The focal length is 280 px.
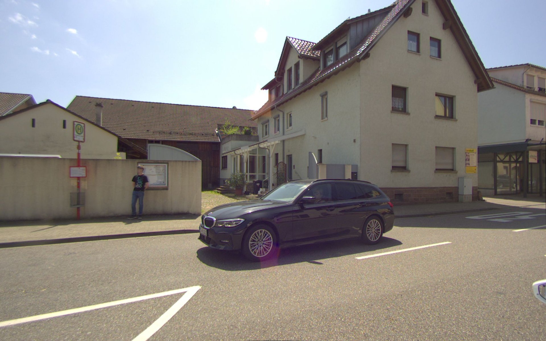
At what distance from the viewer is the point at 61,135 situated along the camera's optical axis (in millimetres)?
16099

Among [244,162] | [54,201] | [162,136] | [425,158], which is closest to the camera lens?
[54,201]

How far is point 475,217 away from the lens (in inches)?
414

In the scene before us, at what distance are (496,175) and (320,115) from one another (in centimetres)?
1476

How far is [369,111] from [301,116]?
5603 mm

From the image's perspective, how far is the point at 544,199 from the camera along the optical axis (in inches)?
660

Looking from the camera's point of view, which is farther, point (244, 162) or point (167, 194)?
point (244, 162)

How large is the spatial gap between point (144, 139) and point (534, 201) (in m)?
29.6

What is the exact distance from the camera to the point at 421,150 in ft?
50.1

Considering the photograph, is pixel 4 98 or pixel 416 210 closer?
pixel 416 210

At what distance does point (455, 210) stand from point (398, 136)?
429 cm

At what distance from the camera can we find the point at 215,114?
34.0 meters

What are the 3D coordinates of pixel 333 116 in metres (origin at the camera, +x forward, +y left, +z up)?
(15.34, -3.19, 2.98)

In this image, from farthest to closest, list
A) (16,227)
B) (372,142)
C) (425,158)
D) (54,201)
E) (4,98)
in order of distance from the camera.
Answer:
(4,98), (425,158), (372,142), (54,201), (16,227)

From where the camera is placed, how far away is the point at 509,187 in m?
21.7

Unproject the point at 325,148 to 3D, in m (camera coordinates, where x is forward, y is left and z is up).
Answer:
(16.02, -2.89, 1.34)

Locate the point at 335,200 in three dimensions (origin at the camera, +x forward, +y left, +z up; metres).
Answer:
(6.36, -1.36, -0.60)

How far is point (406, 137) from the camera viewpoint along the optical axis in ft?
48.6

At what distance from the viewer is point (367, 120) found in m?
13.8

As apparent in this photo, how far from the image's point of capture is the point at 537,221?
9.06 m

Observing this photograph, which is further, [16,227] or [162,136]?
[162,136]

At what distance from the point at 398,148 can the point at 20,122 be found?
67.8 feet

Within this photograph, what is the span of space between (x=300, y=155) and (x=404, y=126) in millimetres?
6603
